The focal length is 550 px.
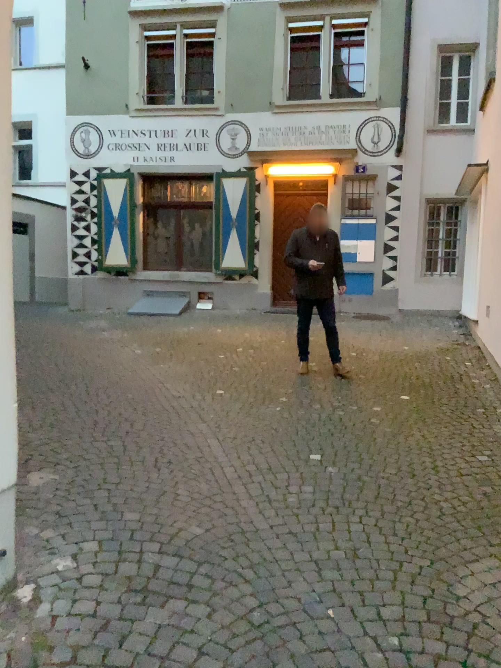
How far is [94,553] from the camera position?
7.39 ft

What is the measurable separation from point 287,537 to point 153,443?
1.33m

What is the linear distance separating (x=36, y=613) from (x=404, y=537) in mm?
1577

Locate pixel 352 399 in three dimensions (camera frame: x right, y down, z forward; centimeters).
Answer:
(87, 61, 467)

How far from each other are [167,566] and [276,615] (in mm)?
495

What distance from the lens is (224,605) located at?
6.61 ft

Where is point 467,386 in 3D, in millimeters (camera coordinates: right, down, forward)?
(1934, 529, 4922)

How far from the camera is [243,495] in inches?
116

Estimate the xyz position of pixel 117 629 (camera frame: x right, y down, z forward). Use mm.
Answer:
(-438, 1003, 1839)

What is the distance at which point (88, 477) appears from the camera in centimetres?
297

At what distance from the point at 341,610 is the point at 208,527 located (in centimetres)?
77

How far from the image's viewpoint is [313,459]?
3.46m

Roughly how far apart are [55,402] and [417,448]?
8.70ft

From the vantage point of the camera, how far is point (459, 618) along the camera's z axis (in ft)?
6.60

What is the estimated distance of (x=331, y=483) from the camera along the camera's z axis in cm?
313

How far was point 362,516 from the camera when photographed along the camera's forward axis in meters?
2.74

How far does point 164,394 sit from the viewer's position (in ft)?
15.4
